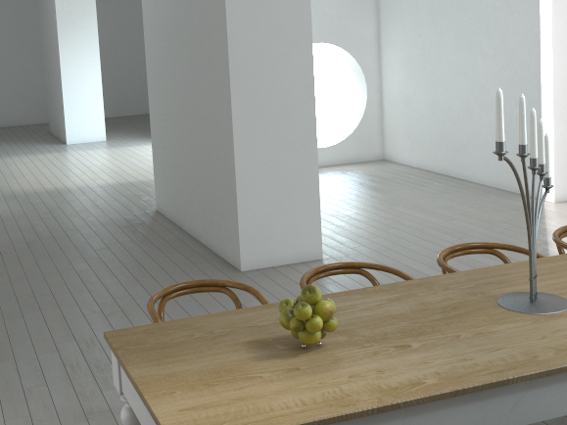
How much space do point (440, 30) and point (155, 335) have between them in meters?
7.68

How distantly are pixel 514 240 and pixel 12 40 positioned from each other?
13738 mm

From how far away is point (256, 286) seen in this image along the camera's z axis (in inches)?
255

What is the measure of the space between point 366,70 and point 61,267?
5.69 m

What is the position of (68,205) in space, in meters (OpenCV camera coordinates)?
(-2.44, -0.08, 9.73)

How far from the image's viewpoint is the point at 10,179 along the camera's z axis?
1161cm

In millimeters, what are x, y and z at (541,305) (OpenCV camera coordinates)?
(959, 340, 3379)

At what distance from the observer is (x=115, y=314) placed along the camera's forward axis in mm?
5966

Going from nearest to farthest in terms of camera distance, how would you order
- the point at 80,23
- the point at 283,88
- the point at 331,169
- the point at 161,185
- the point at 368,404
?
the point at 368,404 < the point at 283,88 < the point at 161,185 < the point at 331,169 < the point at 80,23

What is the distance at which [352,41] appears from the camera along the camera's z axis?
11.3 meters

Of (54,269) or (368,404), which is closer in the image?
(368,404)

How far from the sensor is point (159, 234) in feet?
26.8

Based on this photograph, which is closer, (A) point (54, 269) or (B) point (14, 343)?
(B) point (14, 343)

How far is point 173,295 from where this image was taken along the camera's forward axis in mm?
4083

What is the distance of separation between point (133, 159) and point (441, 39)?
5.09 meters

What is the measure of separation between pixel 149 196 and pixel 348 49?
334cm

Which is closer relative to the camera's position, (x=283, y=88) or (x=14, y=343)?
(x=14, y=343)

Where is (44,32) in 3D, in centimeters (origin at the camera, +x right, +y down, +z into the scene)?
(-456, -342, 1608)

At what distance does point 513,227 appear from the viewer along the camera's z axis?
7.85 metres

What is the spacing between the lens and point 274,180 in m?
6.84

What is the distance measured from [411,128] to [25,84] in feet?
34.3

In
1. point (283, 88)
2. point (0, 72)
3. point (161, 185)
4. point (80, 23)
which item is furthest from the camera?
point (0, 72)

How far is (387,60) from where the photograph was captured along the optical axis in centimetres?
1133
